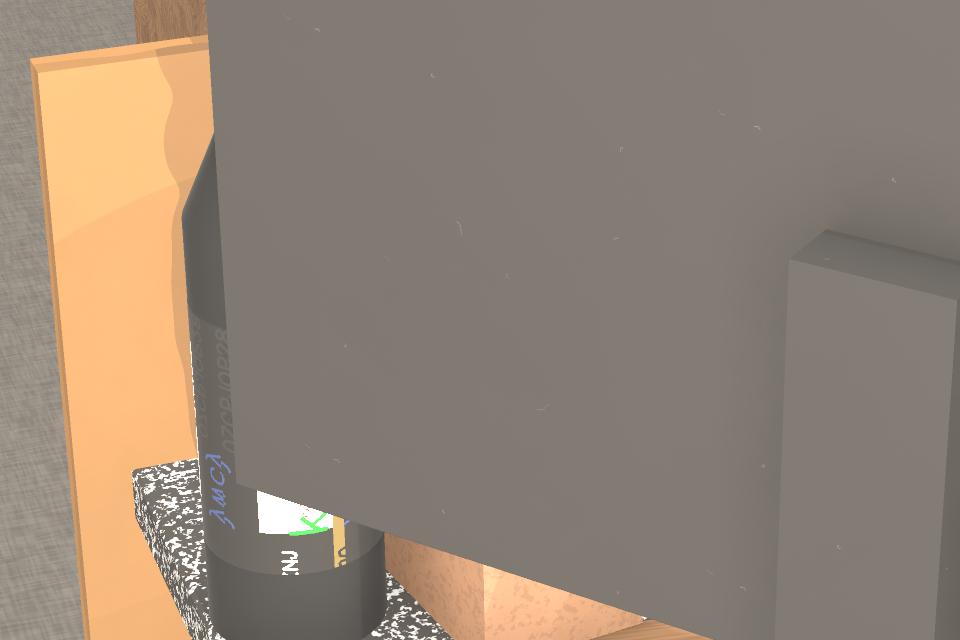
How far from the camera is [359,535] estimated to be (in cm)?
114.7

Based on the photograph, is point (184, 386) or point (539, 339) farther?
point (184, 386)

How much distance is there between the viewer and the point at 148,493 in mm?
1281

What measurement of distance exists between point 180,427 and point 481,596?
335mm

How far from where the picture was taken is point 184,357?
140.5 cm

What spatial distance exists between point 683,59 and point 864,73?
6.2 centimetres

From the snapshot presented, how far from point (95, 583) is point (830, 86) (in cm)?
70.6

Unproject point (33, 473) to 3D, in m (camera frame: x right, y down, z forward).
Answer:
(-0.449, 0.154, 2.800)

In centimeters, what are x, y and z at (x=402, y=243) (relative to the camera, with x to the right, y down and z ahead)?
(-2.7, -2.6, 96.1)

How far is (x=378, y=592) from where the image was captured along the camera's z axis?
117.2cm

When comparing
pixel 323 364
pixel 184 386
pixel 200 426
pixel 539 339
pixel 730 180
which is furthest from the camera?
pixel 184 386

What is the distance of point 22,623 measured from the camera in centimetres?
255.3

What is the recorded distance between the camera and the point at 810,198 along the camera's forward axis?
2.826ft

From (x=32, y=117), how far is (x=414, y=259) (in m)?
2.747

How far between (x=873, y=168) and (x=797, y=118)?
0.028m

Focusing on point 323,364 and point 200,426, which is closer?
point 323,364

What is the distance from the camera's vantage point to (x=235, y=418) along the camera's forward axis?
1040 mm

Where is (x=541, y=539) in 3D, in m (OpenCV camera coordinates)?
(0.022, 0.077, 0.979)

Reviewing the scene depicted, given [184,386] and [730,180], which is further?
[184,386]

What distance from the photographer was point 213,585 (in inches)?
45.91

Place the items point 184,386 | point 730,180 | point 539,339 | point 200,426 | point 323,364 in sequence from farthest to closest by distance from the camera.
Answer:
1. point 184,386
2. point 200,426
3. point 323,364
4. point 539,339
5. point 730,180

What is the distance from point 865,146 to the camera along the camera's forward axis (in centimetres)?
84.3

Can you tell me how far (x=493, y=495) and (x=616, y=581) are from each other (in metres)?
0.054
